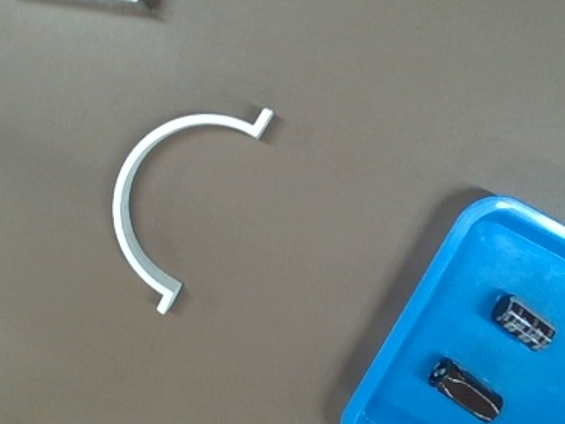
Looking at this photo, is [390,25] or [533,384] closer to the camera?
[390,25]

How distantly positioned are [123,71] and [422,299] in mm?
322

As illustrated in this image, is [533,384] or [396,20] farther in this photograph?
[533,384]

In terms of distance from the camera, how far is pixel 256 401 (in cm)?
55.6

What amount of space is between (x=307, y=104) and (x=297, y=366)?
23.7 centimetres

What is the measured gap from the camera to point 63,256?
54.4 cm

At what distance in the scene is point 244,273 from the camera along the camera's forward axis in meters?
0.540

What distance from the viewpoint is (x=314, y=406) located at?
55.5cm

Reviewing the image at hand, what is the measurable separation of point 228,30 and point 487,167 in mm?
249

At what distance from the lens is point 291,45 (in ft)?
1.689

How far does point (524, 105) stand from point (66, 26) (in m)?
0.395

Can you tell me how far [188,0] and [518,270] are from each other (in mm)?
368

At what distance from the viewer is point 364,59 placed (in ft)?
1.688

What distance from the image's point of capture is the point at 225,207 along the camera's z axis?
20.99 inches

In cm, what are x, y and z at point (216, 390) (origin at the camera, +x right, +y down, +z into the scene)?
(-6.3, 17.0, 55.6)

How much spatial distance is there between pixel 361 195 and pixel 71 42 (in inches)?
11.16

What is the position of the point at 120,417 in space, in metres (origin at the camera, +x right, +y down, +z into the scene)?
(-0.158, 0.200, 0.563)

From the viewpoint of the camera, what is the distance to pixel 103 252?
542mm

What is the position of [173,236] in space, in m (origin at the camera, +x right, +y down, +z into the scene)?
(-0.099, 0.023, 0.538)

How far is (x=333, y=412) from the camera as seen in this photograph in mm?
555
